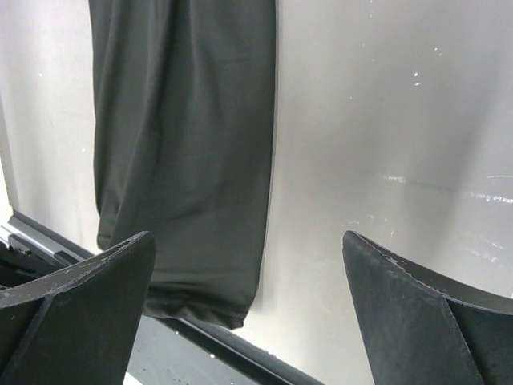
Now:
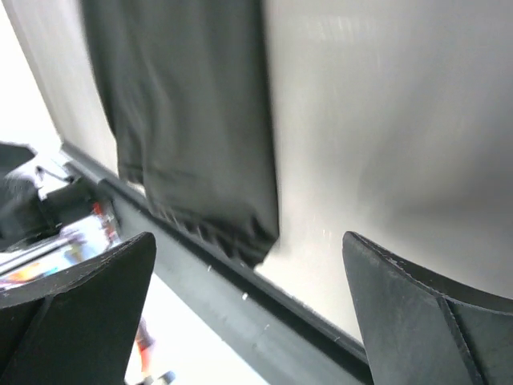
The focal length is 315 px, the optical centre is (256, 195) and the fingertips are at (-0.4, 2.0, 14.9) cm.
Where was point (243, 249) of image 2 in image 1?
[217, 310]
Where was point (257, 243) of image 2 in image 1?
[236, 302]
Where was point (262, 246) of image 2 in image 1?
[240, 304]
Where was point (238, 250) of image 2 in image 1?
[212, 312]
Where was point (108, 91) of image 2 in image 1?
[104, 163]
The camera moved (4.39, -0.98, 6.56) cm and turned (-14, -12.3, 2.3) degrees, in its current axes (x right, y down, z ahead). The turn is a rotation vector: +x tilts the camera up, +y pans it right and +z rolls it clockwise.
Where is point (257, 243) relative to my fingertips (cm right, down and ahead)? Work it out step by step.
In image 1: (236, 302)
Lens distortion: small
Without the rotation = (236, 302) rotated by (14, 12.3, -2.3) degrees = (306, 221)
Disparity in x = 306 - 257 = 49 px
Pixels from centre = 306 - 256 = 50 px
Depth = (focal length * move right - pixels from centre * move ahead) / disparity = (315 * 4.39 - 50 * 6.56) / 49 = (1382.85 - 328) / 49 = 1054.85 / 49 = 21.5 cm
Right of the camera = (x - centre x) * depth / focal length = (257 - 256) * 21.5 / 315 = 0.1 cm
Down from the camera = (y - centre y) * depth / focal length = (243 - 195) * 21.5 / 315 = 3.3 cm
Offset = (right, down, depth) - fingertips = (0.1, 3.3, 21.5) - (-0.4, 2.0, 14.9) = (0.5, 1.3, 6.6) cm
Is that point where the fingertips would close? no
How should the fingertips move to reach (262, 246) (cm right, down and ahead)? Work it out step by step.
In image 1: (240, 304)
Lens distortion: small
Without the rotation = (240, 304) rotated by (14, 12.3, -2.3) degrees = (310, 223)
Disparity in x = 310 - 262 = 48 px
Pixels from centre = 310 - 256 = 54 px
Depth = (focal length * move right - pixels from centre * move ahead) / disparity = (315 * 4.39 - 54 * 6.56) / 48 = (1382.85 - 354.24) / 48 = 1028.61 / 48 = 21.4 cm
Right of the camera = (x - centre x) * depth / focal length = (262 - 256) * 21.4 / 315 = 0.4 cm
Down from the camera = (y - centre y) * depth / focal length = (246 - 195) * 21.4 / 315 = 3.5 cm
Offset = (right, down, depth) - fingertips = (0.4, 3.5, 21.4) - (-0.4, 2.0, 14.9) = (0.8, 1.5, 6.5) cm
Is that point where the fingertips would close? no
